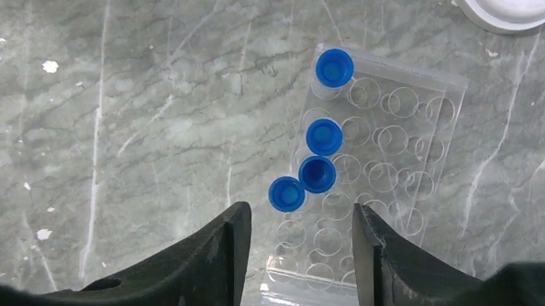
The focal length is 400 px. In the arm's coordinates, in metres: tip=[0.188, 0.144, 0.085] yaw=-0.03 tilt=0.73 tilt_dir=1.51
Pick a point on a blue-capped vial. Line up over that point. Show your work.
Blue-capped vial: pixel (316, 174)
Going straight down, the gripper lands at: (304, 179)
Offset right in the picture ≈ 0.005 m
Offset up in the picture ≈ 0.017 m
Picture right, in the arm's axes = (cos(yaw), sin(yaw)) = (cos(-0.03), sin(-0.03)) = (1.000, -0.030)
Picture up, in the arm's axes = (-sin(yaw), cos(yaw)) = (0.030, 1.000)
Move = offset right × picture right + offset up × picture up = 0.005 × (1.000, -0.030) + 0.017 × (0.030, 1.000) = (0.006, 0.017) m
Target = tip + move = (0.188, 0.144) + (0.006, 0.017) = (0.194, 0.161) m
Length of the move = √(0.006² + 0.017²) = 0.018 m
Lined up to begin with (within 0.02 m)? 0.018 < 0.02, so yes
